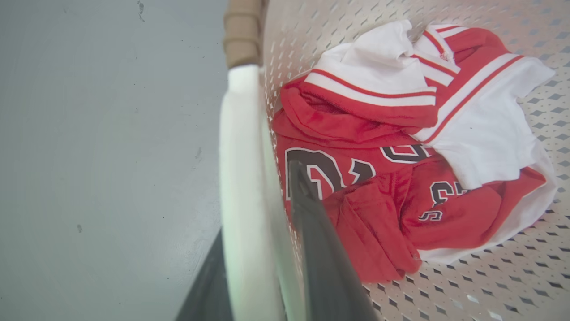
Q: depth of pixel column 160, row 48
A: approx. 0.389 m
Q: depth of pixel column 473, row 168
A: approx. 0.209 m
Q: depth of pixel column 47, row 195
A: approx. 0.377 m
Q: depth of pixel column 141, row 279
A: approx. 0.386 m
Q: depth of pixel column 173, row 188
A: approx. 0.387 m
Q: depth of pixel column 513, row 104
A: approx. 0.214 m
